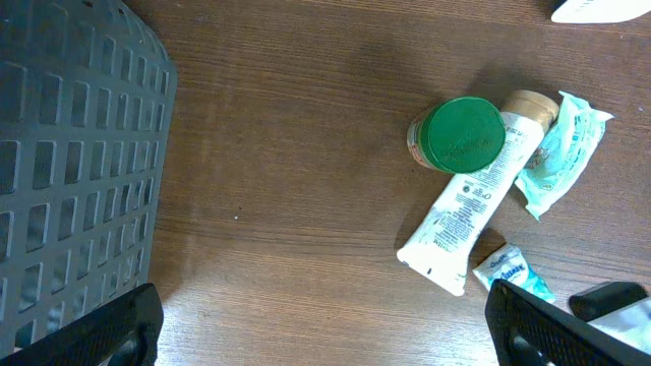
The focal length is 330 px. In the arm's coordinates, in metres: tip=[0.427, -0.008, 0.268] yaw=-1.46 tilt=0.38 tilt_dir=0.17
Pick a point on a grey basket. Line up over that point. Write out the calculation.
Grey basket: pixel (89, 71)
Spot straight below the gripper: (332, 195)
Error right in the image ≈ -0.150 m
Error up in the image ≈ 0.094 m
Image right, in the arm's axes = (cos(yaw), sin(yaw)) = (cos(-1.46), sin(-1.46)) = (0.111, -0.994)
Image up, in the arm's axes = (-sin(yaw), cos(yaw)) = (0.994, 0.111)
Move = error right × image right + error up × image up = -0.150 × (0.111, -0.994) + 0.094 × (0.994, 0.111) = (0.077, 0.160) m
New position = tip + move = (0.427, -0.008) + (0.077, 0.160) = (0.504, 0.152) m
Distance to move = √(0.077² + 0.160²) = 0.178 m
Lined up before the move (within 0.02 m)? 0.178 ≥ 0.02, so no
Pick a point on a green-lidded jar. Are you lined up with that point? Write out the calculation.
Green-lidded jar: pixel (455, 137)
Spot straight below the gripper: (332, 195)
Error right in the image ≈ 0.104 m
Error up in the image ≈ 0.060 m
Image right, in the arm's axes = (cos(yaw), sin(yaw)) = (cos(-1.46), sin(-1.46)) = (0.111, -0.994)
Image up, in the arm's axes = (-sin(yaw), cos(yaw)) = (0.994, 0.111)
Move = error right × image right + error up × image up = 0.104 × (0.111, -0.994) + 0.060 × (0.994, 0.111) = (0.071, -0.097) m
New position = tip + move = (0.427, -0.008) + (0.071, -0.097) = (0.498, -0.105) m
Distance to move = √(0.071² + (-0.097)²) = 0.120 m
Lined up (within 0.02 m)? 0.120 ≥ 0.02, so no
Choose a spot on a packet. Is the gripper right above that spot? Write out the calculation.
Packet: pixel (554, 167)
Spot straight below the gripper: (332, 195)
Error right in the image ≈ 0.217 m
Error up in the image ≈ 0.035 m
Image right, in the arm's axes = (cos(yaw), sin(yaw)) = (cos(-1.46), sin(-1.46)) = (0.111, -0.994)
Image up, in the arm's axes = (-sin(yaw), cos(yaw)) = (0.994, 0.111)
Move = error right × image right + error up × image up = 0.217 × (0.111, -0.994) + 0.035 × (0.994, 0.111) = (0.059, -0.212) m
New position = tip + move = (0.427, -0.008) + (0.059, -0.212) = (0.486, -0.220) m
Distance to move = √(0.059² + (-0.212)²) = 0.220 m
Lined up (within 0.02 m)? 0.220 ≥ 0.02, so no
